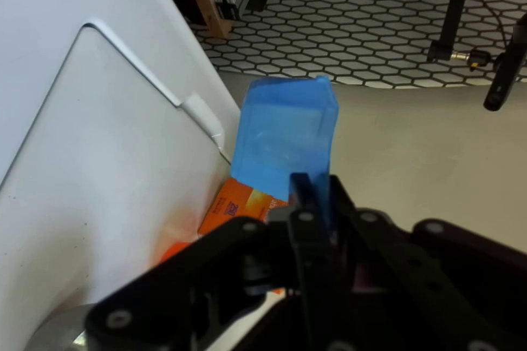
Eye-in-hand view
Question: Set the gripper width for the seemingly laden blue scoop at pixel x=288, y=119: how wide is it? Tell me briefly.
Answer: roughly 4.3 centimeters

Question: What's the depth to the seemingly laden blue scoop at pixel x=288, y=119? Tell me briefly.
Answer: Looks like 17.6 centimeters.

